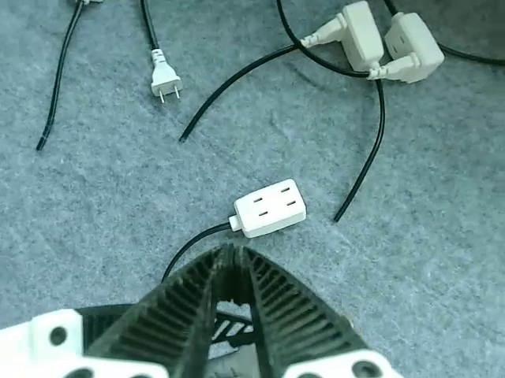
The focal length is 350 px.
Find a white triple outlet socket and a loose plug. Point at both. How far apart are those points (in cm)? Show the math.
White triple outlet socket: at (270, 208), depth ≈ 25.4 cm
Loose plug: at (166, 83), depth ≈ 27.9 cm
Gap in the image plane ≈ 12.6 cm
Depth gap = 27.9 − 25.4 = 2.5 cm
Total distance = √(gap in the image plane² + depth gap²) = √(12.6² + 2.5²) = 12.8 cm
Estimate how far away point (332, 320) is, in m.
0.089
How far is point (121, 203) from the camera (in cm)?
27.5
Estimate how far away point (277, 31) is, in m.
0.298
